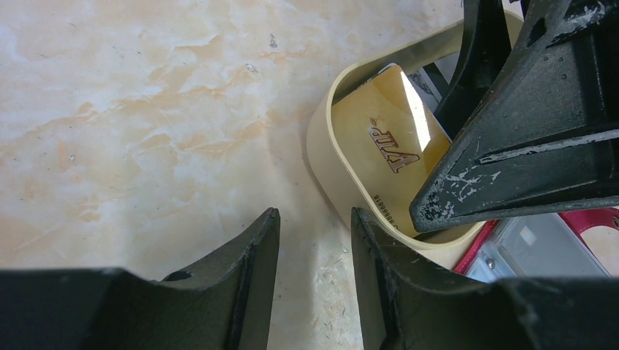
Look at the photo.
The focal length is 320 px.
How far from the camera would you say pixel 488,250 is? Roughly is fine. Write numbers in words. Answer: Twenty centimetres
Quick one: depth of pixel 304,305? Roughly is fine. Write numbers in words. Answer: Sixteen centimetres
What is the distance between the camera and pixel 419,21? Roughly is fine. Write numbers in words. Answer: Twenty-five centimetres
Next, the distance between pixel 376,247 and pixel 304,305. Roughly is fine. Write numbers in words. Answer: Eight centimetres
